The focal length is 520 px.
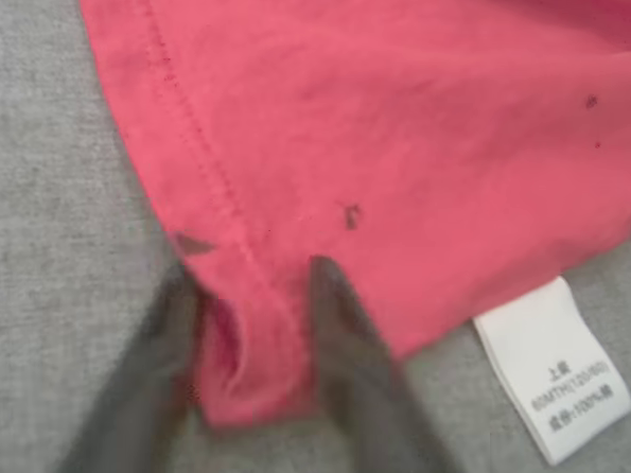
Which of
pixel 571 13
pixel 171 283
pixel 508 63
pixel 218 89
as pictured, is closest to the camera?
pixel 171 283

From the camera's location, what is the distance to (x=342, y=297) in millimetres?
99

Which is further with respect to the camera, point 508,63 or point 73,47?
point 508,63

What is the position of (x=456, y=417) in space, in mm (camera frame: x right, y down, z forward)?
(28, 36, 108)

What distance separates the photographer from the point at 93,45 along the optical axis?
0.369ft

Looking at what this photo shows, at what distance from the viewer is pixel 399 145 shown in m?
0.126

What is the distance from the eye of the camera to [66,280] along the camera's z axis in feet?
0.294

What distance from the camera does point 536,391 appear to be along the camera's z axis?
0.116 metres

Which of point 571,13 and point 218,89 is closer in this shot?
point 218,89

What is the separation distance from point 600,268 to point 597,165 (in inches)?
1.06

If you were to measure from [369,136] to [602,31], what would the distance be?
10.2 cm

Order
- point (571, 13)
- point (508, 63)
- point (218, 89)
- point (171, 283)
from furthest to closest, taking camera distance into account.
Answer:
point (571, 13), point (508, 63), point (218, 89), point (171, 283)

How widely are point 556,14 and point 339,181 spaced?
0.342 ft

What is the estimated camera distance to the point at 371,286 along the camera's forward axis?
0.358 ft

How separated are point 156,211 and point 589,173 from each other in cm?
11.0

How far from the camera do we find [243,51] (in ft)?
0.404

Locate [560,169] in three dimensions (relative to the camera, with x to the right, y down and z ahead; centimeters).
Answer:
(6.2, -1.7, 13.9)

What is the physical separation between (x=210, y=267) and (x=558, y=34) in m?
0.136

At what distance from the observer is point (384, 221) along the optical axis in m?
0.118

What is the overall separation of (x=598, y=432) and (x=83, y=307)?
0.361 feet

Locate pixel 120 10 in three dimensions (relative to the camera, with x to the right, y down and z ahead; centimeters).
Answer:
(-4.7, -5.5, 11.9)

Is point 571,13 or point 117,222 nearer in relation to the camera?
point 117,222

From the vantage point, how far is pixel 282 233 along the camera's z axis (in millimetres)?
108
